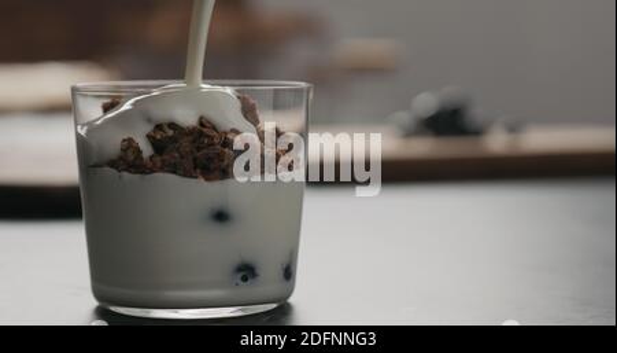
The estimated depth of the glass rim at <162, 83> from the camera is 67 cm.
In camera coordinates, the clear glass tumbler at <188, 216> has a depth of 64 cm.
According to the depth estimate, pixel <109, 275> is 65 cm from the camera.
